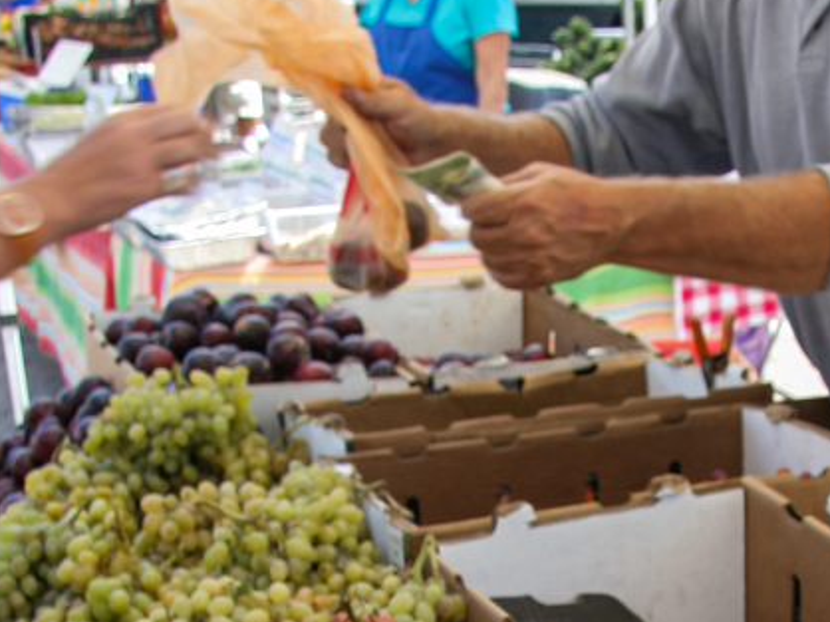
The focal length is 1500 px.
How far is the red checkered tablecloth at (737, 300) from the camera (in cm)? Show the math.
Edge pixels: (673, 309), (780, 306)
Real span ≈ 38.1 cm
Span in the image = √((780 - 673)² + (309 - 306)²) = 107 px
Depth = focal length · real span / span in the image = 1500 · 38.1 / 107 = 534.1 cm
